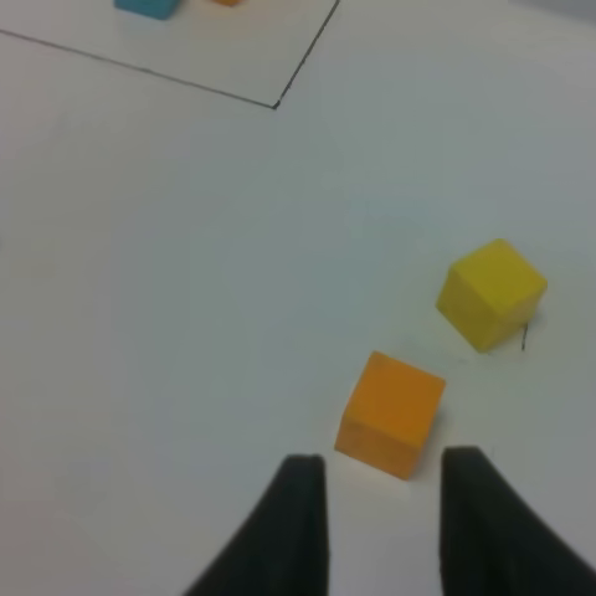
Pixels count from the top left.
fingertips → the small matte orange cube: 24.1 cm
